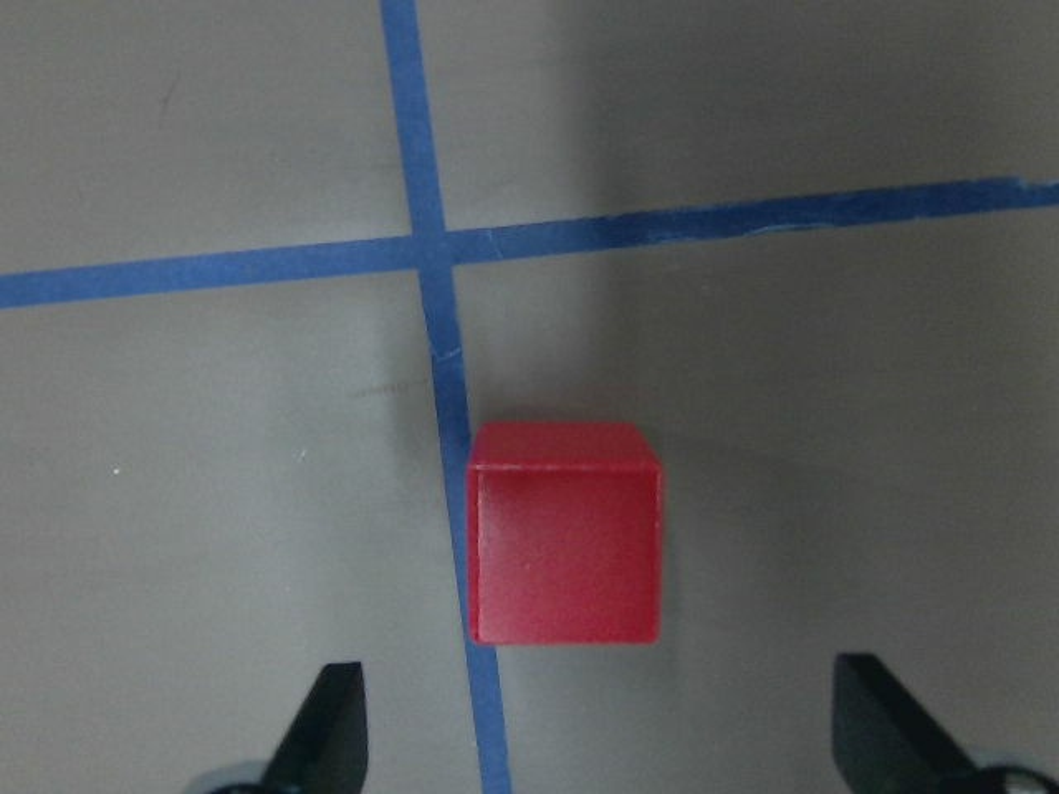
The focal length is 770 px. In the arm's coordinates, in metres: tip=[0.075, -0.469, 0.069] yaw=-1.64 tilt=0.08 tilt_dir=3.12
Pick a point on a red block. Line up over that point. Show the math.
Red block: pixel (563, 533)
Where the gripper would land: (586, 625)
Offset right in the image ~ -0.006 m
Offset up in the image ~ 0.024 m
Image right, in the arm's axes = (cos(yaw), sin(yaw)) = (cos(-1.64), sin(-1.64)) = (-0.069, -0.998)
Image up, in the arm's axes = (-sin(yaw), cos(yaw)) = (0.998, -0.069)
Move = offset right * image right + offset up * image up = -0.006 * (-0.069, -0.998) + 0.024 * (0.998, -0.069) = (0.024, 0.004) m
New position = tip + move = (0.075, -0.469) + (0.024, 0.004) = (0.099, -0.465) m
Distance to move = sqrt(0.024**2 + 0.004**2) = 0.024 m
Lined up already (within 0.02 m)? 0.024 >= 0.02, so no
